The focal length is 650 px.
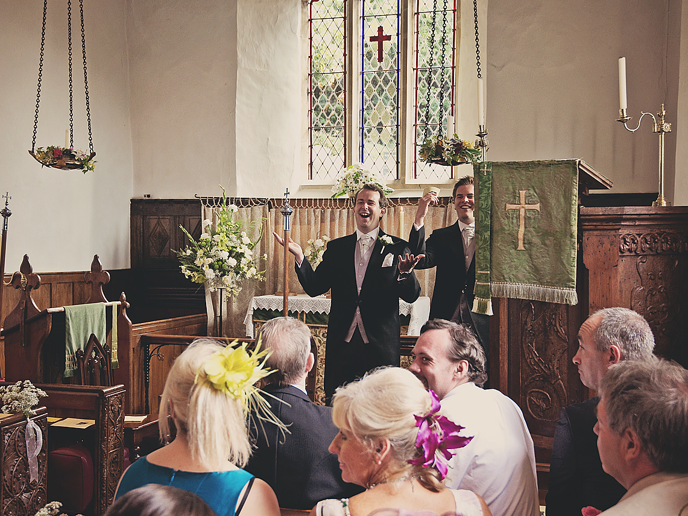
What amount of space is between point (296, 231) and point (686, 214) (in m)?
4.83

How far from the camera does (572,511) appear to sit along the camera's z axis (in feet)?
6.50

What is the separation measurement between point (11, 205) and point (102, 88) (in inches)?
79.0

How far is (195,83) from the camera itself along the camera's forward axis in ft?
25.7

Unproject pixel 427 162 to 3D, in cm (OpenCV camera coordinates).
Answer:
(72, -83, 569)

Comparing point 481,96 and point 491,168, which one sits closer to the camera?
point 491,168

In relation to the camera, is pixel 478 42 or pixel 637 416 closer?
pixel 637 416

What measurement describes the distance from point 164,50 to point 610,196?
17.6ft

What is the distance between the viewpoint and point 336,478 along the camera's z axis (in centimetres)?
216

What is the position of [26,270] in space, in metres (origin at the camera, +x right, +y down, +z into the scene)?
(-2.24, 0.09, 4.53)

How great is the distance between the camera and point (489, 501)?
2053 millimetres

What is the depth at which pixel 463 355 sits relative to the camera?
2355 millimetres

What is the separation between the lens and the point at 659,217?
2974mm

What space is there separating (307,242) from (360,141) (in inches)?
63.0

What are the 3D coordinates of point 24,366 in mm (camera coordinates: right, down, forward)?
(-2187, 745, 4381)

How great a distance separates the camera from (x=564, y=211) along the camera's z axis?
10.3 feet

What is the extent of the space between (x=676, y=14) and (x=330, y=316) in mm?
3973

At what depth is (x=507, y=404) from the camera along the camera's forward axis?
2.24 meters

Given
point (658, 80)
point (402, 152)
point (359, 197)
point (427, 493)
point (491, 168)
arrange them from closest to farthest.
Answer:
1. point (427, 493)
2. point (491, 168)
3. point (359, 197)
4. point (658, 80)
5. point (402, 152)

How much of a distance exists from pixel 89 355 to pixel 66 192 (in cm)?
277

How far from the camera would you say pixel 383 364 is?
3.78m

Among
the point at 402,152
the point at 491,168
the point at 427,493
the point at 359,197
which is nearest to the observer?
the point at 427,493

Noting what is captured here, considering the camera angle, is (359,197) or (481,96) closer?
(359,197)
